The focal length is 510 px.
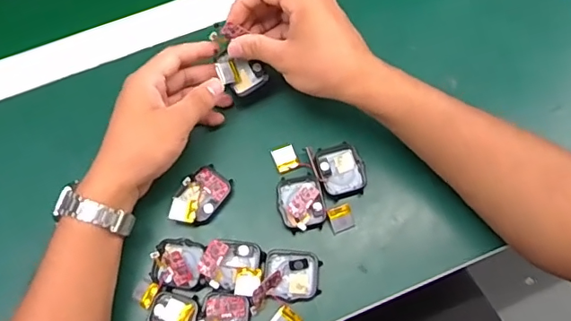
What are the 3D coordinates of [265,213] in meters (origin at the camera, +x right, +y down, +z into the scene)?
(-0.017, 0.045, 0.435)

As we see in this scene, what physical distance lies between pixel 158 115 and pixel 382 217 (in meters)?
0.201

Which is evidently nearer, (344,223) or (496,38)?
(344,223)

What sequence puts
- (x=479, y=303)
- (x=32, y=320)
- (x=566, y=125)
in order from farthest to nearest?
(x=479, y=303) → (x=566, y=125) → (x=32, y=320)

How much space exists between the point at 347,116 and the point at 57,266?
0.259 metres

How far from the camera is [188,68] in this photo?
1.429ft

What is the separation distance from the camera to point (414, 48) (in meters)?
0.489

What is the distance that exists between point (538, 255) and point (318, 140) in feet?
0.641

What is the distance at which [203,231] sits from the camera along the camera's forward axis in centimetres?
42.7

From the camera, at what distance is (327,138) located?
44.7 cm

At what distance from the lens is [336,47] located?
385 millimetres

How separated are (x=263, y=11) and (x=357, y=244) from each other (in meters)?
0.213

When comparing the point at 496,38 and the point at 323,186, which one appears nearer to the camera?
the point at 323,186

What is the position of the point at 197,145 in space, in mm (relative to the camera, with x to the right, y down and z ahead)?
(-79, -13, 455)

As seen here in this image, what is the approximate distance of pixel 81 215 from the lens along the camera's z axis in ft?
1.191

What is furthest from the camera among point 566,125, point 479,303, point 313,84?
point 479,303

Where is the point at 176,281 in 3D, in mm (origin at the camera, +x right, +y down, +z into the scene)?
(-86, 96, 402)

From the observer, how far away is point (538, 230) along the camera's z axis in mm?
373

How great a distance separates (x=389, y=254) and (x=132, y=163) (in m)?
0.216

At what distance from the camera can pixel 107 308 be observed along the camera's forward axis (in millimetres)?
378

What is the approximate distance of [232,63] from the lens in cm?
43.5

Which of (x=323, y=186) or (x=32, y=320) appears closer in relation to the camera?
(x=32, y=320)

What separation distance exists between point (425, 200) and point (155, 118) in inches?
8.99
